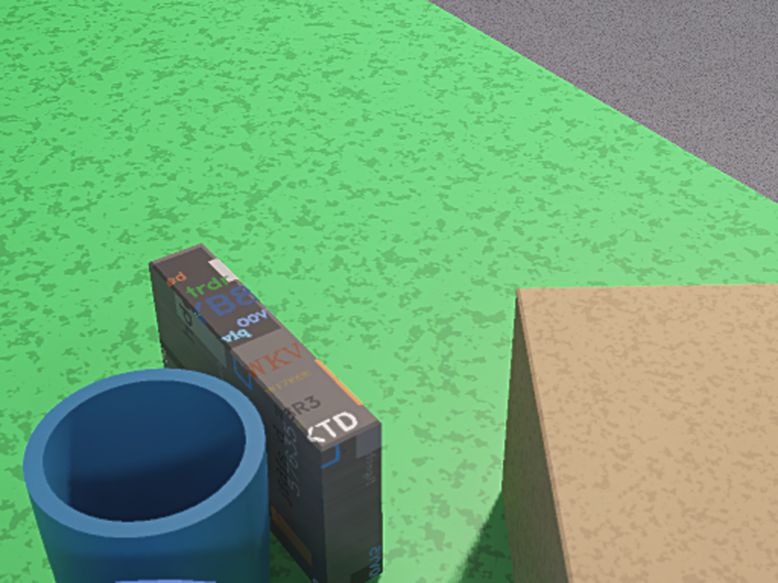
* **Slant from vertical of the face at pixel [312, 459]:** 0 deg
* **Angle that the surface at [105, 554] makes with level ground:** 89 deg
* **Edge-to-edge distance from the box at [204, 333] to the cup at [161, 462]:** 5 millimeters
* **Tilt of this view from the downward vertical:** 53 deg
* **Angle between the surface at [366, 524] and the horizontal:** 90 deg
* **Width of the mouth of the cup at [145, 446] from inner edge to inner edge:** 49 millimeters
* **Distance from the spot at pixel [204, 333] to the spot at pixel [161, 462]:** 37 millimeters
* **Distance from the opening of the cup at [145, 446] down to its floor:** 55 millimeters
